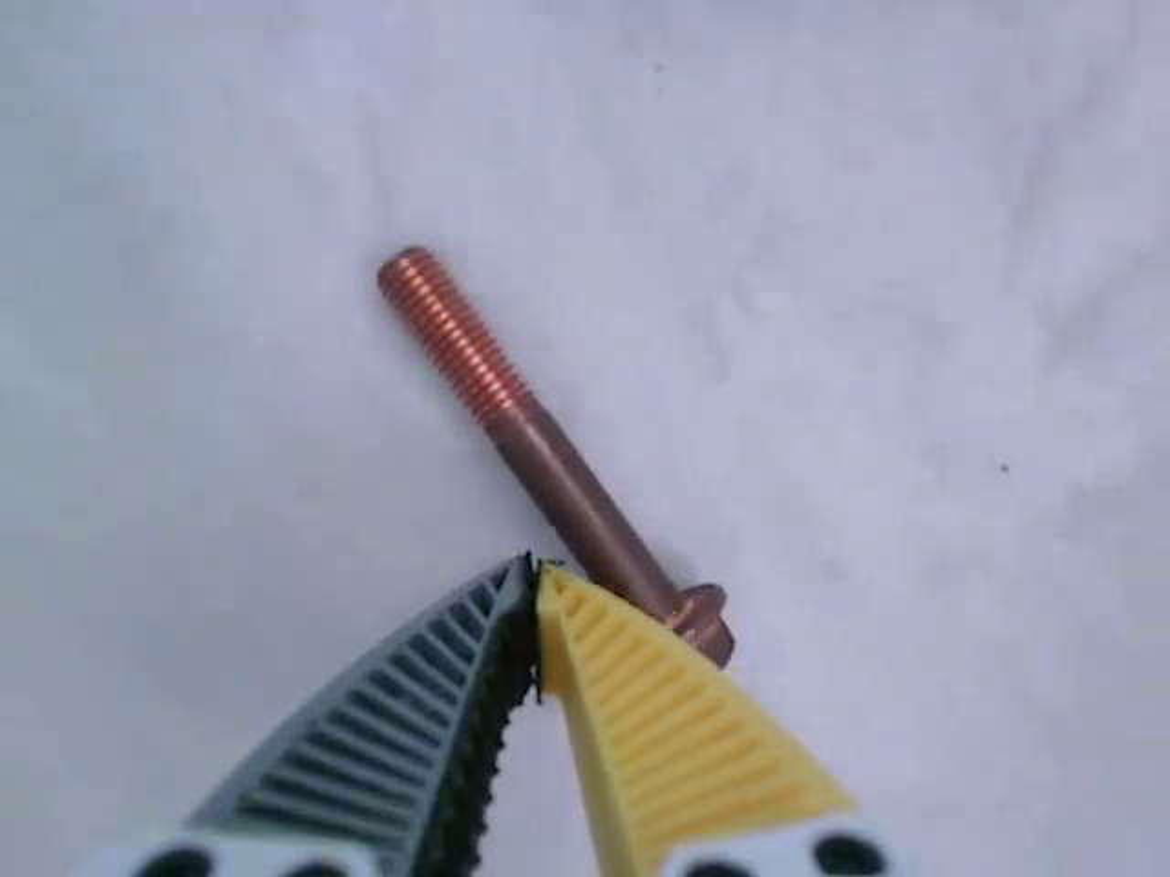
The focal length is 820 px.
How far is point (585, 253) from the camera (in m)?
0.123
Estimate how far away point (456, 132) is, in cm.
12.1
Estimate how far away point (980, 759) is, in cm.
13.3
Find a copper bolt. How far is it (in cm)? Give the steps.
Position in the image: (531, 439)
Edge pixels: (382, 265), (725, 664)
Span in pixels = sqrt((725 - 382)^2 + (664 - 265)^2) = 526 px
Physical span: about 8.0 cm
Distance = focal length * physical span / span in pixels = 820 * 8.0 / 526 = 12.5 cm
